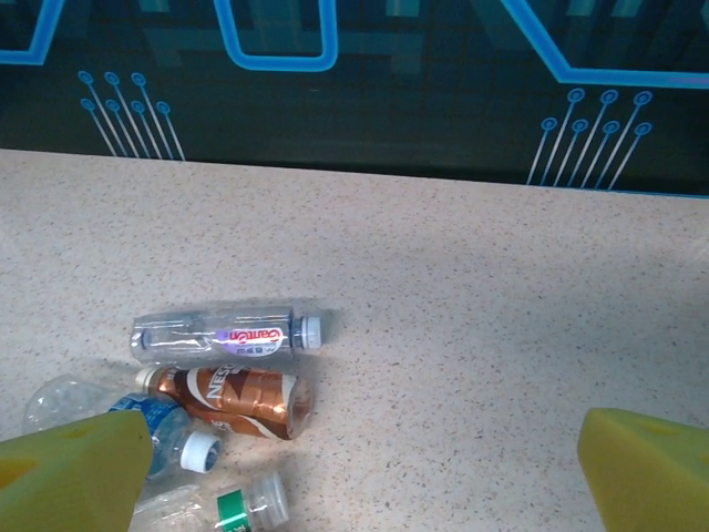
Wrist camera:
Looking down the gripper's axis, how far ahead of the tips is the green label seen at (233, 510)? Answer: 0.139 m or so.
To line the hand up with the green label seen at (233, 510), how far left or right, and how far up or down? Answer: Roughly 0.093 m left and 0.228 m down.
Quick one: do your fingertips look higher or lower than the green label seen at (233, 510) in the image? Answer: The fingertips are higher in the image.
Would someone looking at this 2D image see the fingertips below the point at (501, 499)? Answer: No.
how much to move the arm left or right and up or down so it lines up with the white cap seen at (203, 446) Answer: Slide 0.126 m left and 0.211 m down.
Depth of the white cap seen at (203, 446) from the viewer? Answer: The camera is 0.350 m from the white cap seen at (203, 446).
